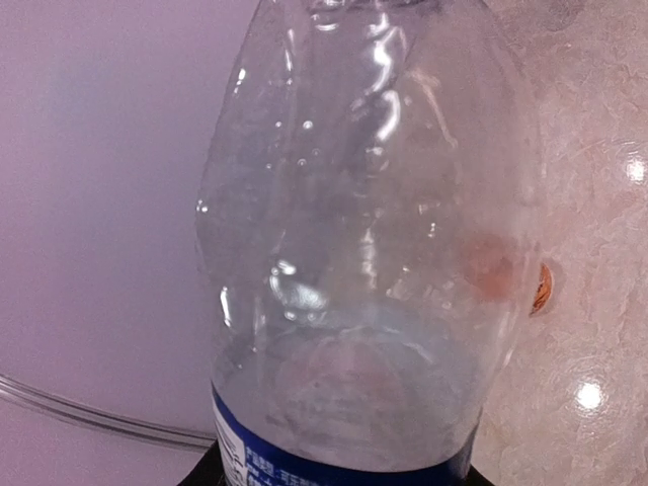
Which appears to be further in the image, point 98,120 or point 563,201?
point 98,120

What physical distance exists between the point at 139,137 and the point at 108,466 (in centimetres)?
54.1

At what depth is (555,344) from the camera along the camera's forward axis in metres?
0.284

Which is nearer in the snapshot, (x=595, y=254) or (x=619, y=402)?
(x=619, y=402)

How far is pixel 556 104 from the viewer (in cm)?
37.0

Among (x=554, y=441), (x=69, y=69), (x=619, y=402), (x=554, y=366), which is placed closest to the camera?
(x=619, y=402)

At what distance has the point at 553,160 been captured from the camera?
35.5 centimetres

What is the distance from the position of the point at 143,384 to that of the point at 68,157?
1.360 ft

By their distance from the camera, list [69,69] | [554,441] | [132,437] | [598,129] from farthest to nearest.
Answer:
[132,437], [69,69], [598,129], [554,441]

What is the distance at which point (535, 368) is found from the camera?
0.292m

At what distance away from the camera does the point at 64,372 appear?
48.1cm

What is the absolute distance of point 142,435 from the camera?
535 millimetres

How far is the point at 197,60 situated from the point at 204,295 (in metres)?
0.418

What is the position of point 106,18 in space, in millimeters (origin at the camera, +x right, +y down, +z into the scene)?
(-377, -388, 451)

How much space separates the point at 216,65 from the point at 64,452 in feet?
2.299

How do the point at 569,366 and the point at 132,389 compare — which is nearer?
the point at 569,366

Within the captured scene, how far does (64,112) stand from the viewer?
446 mm

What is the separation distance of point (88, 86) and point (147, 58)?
11.2 centimetres

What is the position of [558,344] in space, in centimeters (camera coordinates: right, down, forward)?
(22.2, 9.6, 28.1)

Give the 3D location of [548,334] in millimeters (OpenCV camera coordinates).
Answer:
(217, 89, 294)

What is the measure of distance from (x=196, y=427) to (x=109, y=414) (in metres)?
0.178

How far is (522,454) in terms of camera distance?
0.261m

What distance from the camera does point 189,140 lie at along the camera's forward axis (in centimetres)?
56.2
